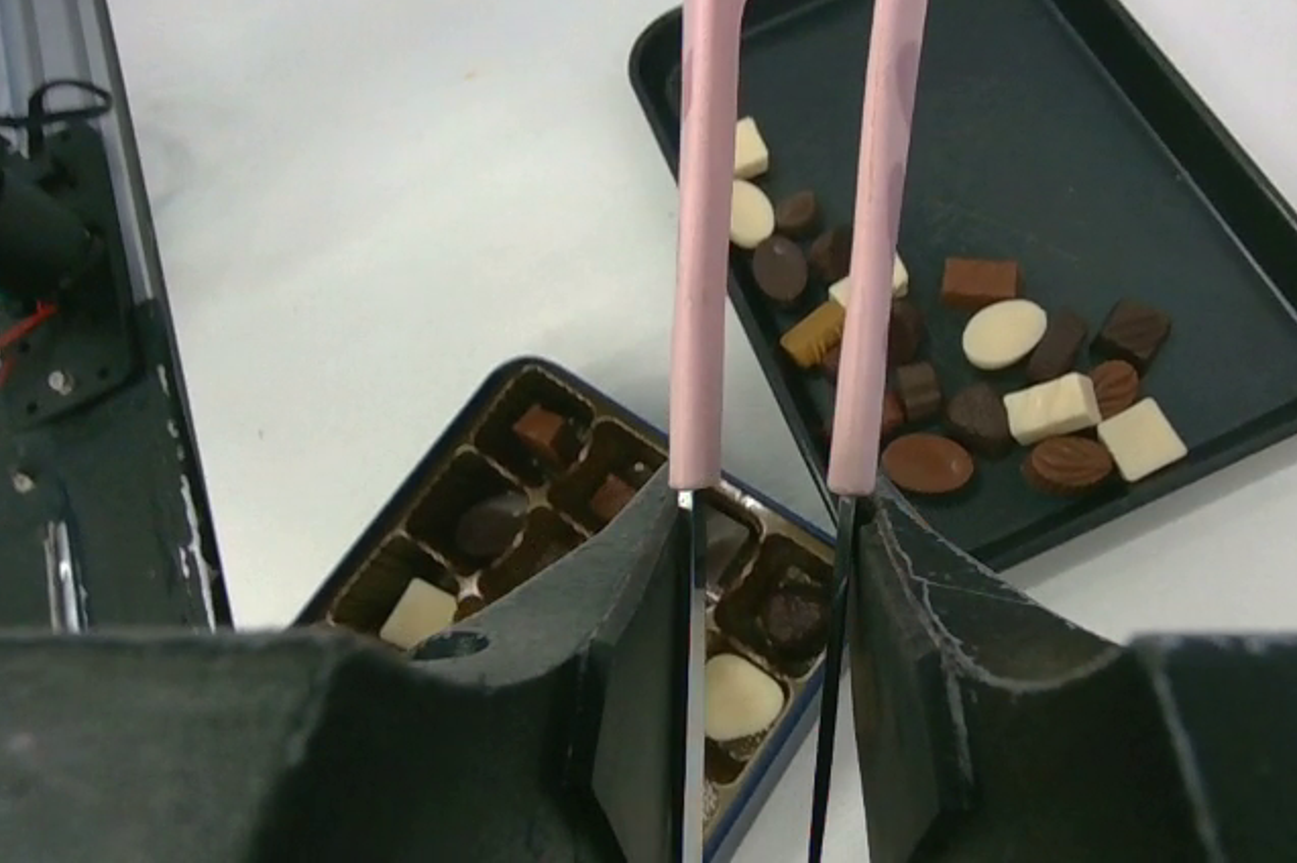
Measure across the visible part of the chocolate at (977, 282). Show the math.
Actual size ≈ 3.4 cm
Edge pixels: (943, 282), (1019, 282)
Size in pixels = 1019 - 943 = 76 px
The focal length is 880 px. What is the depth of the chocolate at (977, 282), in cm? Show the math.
Distance from the camera = focal length * actual size / size in pixels = 880 * 3.4 / 76 = 39.4 cm
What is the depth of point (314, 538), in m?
0.415
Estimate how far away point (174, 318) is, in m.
0.479
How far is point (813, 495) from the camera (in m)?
0.388
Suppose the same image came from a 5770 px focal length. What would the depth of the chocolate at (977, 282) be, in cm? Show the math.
Distance from the camera = focal length * actual size / size in pixels = 5770 * 3.4 / 76 = 258.1 cm
